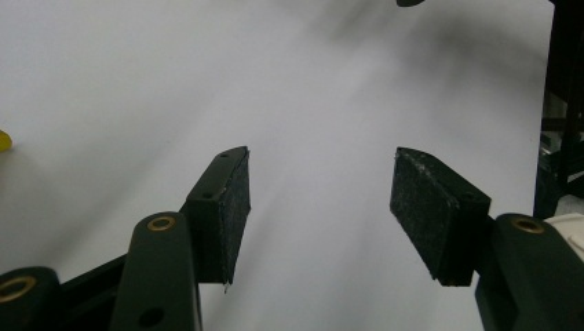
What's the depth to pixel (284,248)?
The depth is 0.160 meters.
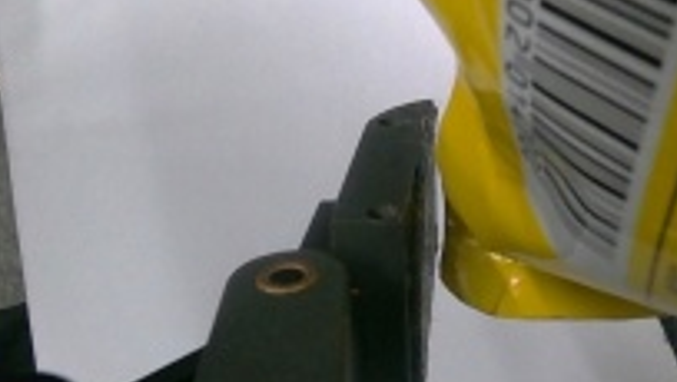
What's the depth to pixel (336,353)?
The depth is 0.065 meters.
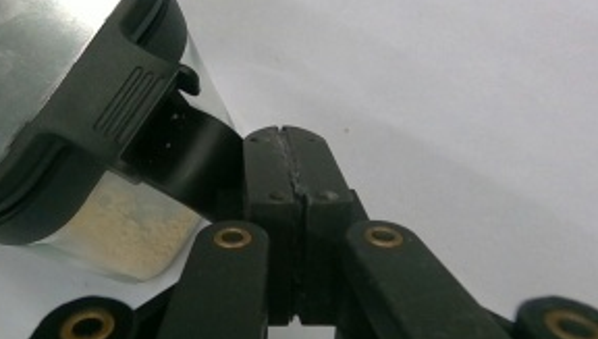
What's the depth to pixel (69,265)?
The depth is 0.163 meters.
